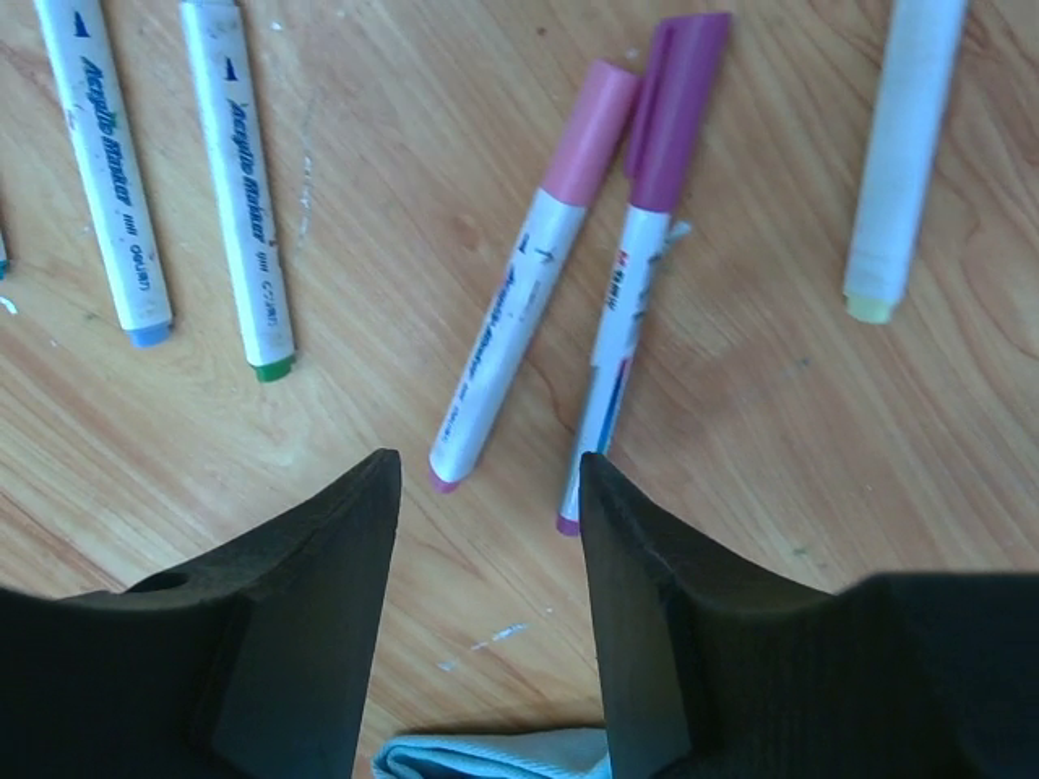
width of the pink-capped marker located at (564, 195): 0.5 inches
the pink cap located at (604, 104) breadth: 0.5 inches
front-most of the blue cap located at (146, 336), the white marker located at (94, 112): the white marker
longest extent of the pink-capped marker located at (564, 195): 4.8 inches
